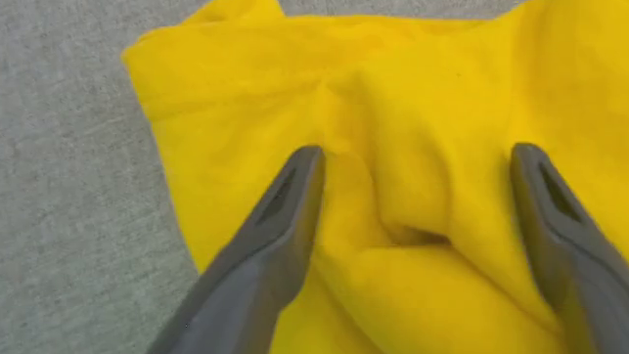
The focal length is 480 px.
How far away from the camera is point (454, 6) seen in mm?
129

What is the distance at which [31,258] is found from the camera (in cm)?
13.2

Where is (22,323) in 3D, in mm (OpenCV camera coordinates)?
(-68, 34, 129)

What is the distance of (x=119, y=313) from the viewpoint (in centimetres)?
12.4

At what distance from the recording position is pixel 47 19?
143 millimetres

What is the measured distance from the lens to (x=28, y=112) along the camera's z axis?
138 mm

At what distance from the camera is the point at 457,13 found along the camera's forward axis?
5.06 inches

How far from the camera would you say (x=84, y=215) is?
130 mm

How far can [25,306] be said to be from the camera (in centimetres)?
12.9

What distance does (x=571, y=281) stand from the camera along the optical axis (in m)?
0.079

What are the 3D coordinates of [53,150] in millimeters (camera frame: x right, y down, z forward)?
(-66, -7, 135)

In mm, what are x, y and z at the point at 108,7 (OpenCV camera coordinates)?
(-57, -48, 141)
